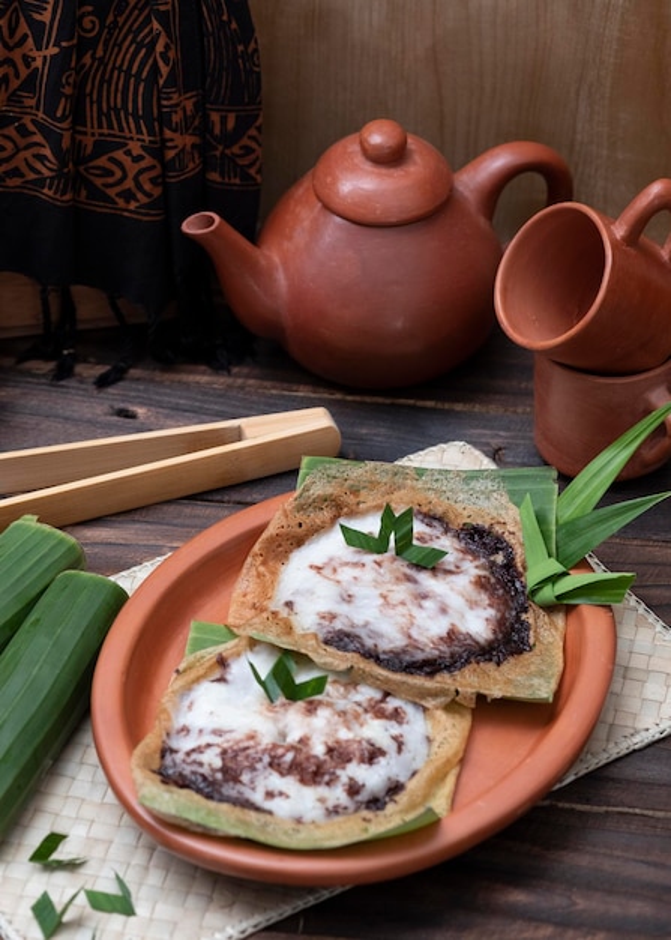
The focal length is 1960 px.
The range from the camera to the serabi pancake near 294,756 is 0.839 m.
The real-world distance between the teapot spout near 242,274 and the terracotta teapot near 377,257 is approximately 0.078 m.
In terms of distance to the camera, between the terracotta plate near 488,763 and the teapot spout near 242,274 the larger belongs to the teapot spout.
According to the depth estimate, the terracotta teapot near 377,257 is 1.079 m from the camera.
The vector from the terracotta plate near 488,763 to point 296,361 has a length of 0.355 m.
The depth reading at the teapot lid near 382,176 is 1.073 m.
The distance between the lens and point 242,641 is 0.886 m.
